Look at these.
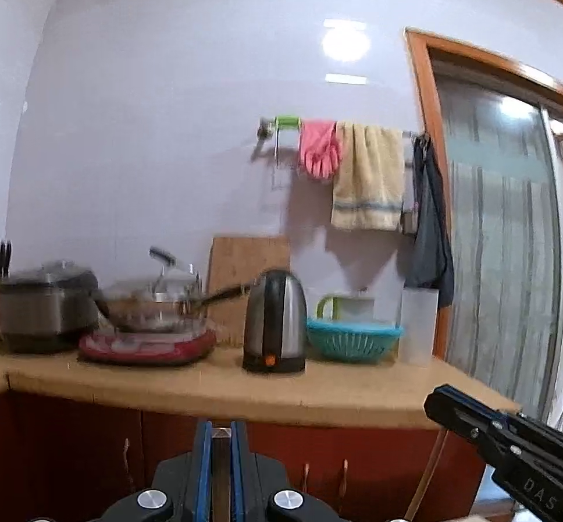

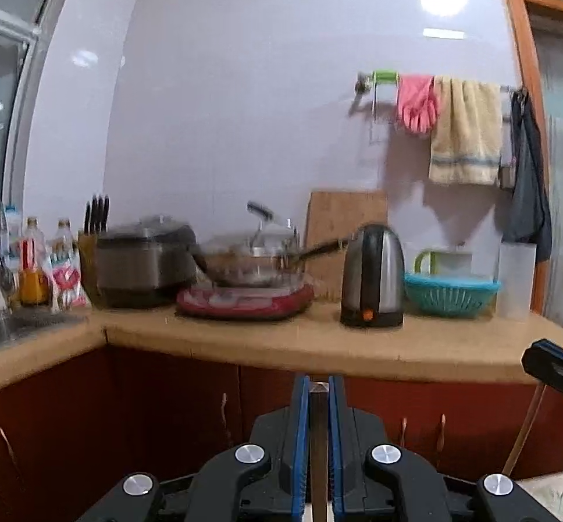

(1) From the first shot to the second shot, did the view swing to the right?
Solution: No
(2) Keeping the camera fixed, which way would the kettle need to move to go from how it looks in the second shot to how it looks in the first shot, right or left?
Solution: Left
